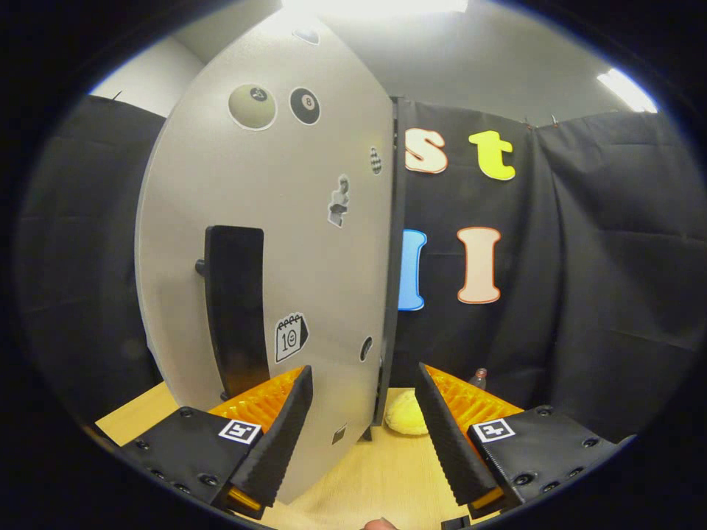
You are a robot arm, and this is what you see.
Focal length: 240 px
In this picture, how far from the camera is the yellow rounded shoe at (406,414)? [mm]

525 mm.

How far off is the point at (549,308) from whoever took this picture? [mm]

697 mm.

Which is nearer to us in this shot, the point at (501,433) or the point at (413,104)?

The point at (501,433).

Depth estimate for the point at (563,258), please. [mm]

660 mm.

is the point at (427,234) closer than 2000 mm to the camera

Yes.

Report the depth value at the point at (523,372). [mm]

714 mm.

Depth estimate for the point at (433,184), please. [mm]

812 mm.

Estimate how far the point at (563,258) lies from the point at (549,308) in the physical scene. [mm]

233 mm.

